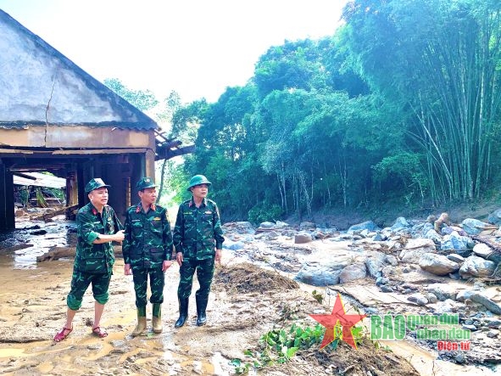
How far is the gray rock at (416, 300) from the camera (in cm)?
468.4
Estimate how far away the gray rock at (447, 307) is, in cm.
439.5
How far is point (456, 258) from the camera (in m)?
5.883
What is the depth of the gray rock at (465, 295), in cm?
454.7
